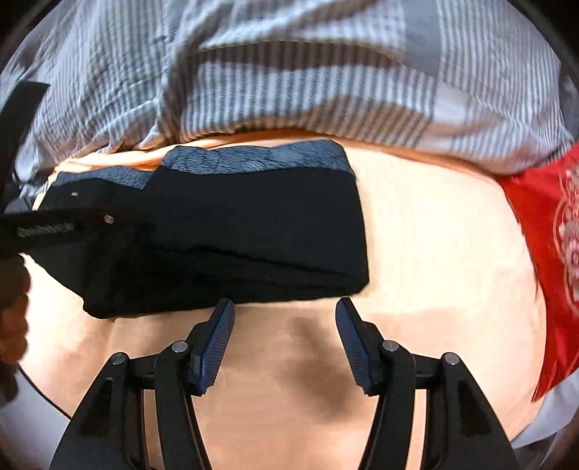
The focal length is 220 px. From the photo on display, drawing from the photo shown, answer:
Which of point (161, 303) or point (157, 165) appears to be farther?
point (157, 165)

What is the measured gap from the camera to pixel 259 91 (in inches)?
8.88

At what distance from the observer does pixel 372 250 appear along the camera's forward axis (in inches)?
8.45

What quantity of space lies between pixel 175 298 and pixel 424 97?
1.164 feet

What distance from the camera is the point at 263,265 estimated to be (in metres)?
0.180

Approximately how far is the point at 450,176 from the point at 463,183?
2.7cm

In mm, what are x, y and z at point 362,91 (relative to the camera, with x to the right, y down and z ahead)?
(83, -164, 209)

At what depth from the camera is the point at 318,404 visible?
0.147m

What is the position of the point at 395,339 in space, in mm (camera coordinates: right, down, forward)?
(96, 92, 171)

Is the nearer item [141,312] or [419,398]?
[419,398]

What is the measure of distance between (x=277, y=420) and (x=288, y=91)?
0.332m

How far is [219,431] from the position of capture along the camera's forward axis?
0.440 feet

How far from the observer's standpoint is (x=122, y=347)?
173 mm

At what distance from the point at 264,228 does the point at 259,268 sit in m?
0.033

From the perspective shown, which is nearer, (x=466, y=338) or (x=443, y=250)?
(x=466, y=338)

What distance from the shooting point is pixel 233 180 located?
0.678 feet

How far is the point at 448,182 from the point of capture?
26.5 centimetres

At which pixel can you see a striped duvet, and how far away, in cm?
[290, 72], 20.7 cm

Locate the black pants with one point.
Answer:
(235, 235)
